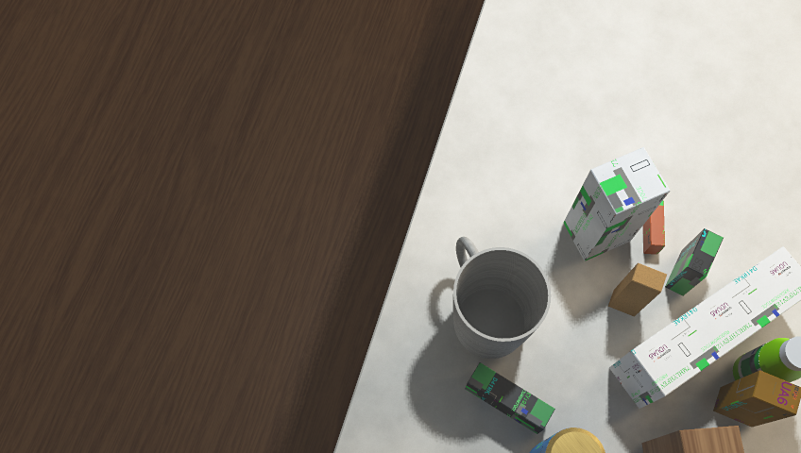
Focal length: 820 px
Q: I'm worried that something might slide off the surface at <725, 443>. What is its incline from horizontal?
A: 0°
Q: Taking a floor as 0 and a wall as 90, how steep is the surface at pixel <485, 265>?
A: 87°
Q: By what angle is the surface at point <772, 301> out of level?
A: 0°
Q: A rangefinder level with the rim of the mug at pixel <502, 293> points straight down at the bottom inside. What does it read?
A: 118 mm
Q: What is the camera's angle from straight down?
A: 20°
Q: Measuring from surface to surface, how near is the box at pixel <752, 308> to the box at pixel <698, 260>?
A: 18 mm
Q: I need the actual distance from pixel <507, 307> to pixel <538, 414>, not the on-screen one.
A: 128 mm
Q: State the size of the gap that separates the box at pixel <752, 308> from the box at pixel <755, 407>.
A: 29 mm
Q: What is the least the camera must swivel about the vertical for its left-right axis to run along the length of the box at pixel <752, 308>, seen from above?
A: 33°
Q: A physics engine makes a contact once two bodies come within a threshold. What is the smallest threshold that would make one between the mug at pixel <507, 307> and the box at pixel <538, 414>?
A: 11 mm
